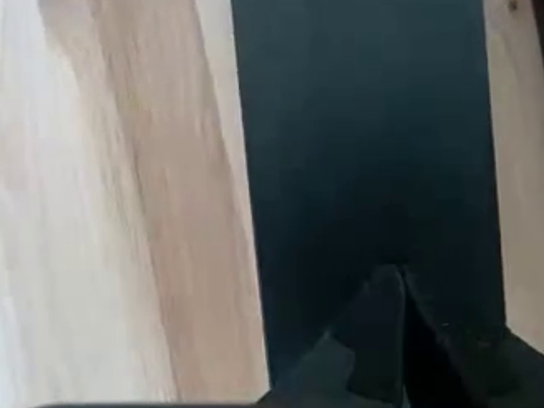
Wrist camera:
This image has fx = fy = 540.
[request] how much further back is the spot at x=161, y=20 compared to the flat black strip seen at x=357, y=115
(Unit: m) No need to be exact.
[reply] 0.04 m
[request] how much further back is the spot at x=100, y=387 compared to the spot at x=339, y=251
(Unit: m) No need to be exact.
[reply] 0.05 m
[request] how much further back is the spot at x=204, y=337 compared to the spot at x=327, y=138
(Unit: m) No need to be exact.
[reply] 0.04 m
